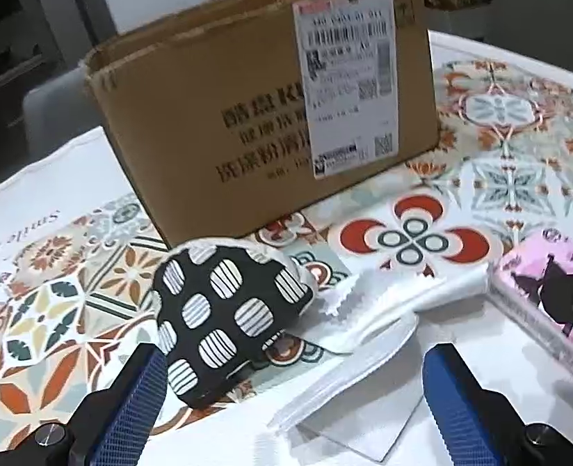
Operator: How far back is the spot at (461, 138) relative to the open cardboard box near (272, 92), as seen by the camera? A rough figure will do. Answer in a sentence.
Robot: The spot at (461, 138) sits deeper in the scene than the open cardboard box near (272, 92), by 8 centimeters.
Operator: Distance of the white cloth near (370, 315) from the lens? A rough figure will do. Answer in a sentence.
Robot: Measured from the camera, the white cloth near (370, 315) is 23 centimeters away.
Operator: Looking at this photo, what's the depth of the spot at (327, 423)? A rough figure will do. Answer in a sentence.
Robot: By my estimate, the spot at (327, 423) is 19 centimeters from the camera.
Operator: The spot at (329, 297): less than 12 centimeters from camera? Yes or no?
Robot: No
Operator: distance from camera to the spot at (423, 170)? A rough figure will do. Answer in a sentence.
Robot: The estimated depth of the spot at (423, 170) from the camera is 32 centimeters.
